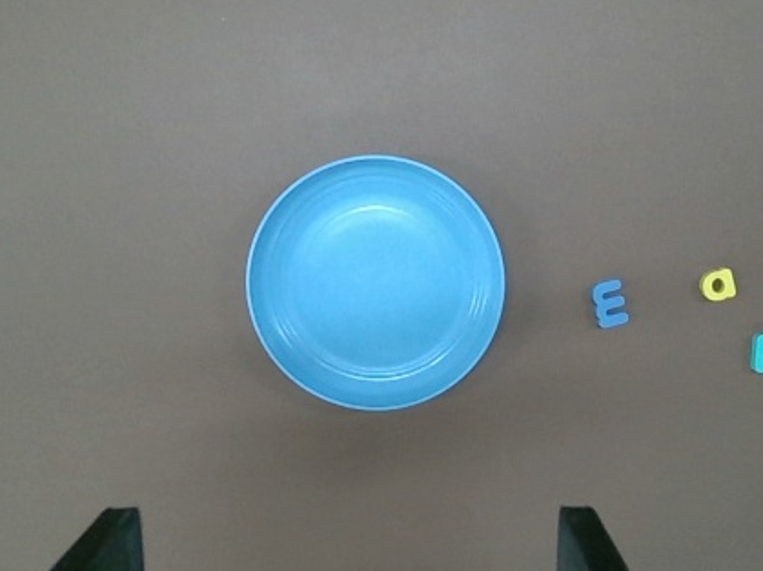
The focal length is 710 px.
(1) Compared to 500 mm, is the blue plate wider? (Y/N)
Solution: N.
(2) What is the depth value of the blue plate?
Solution: 556 mm.
